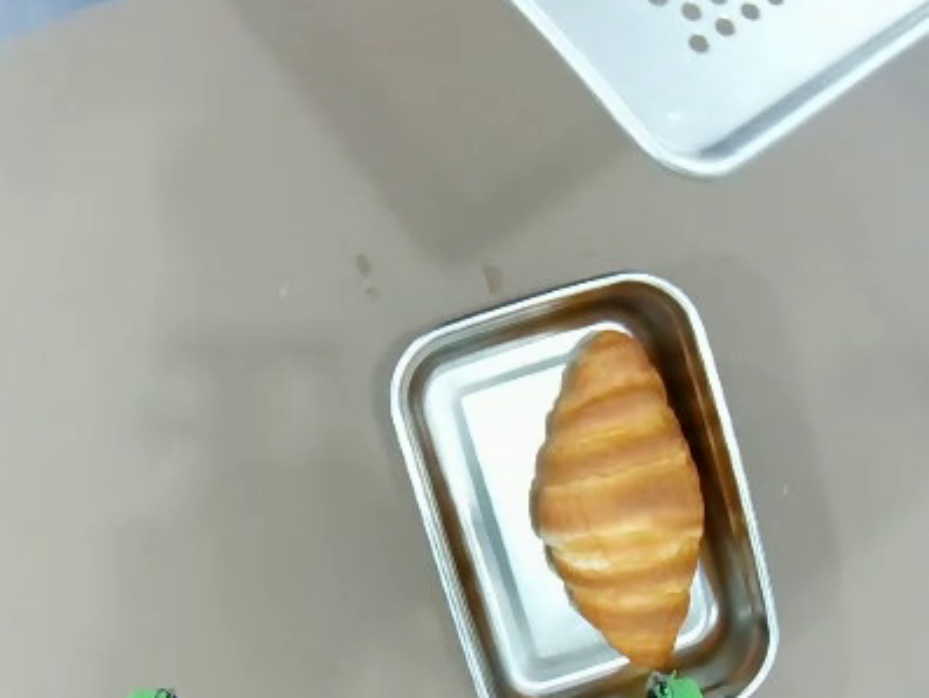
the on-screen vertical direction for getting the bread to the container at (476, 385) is up
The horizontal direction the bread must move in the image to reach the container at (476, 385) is left.
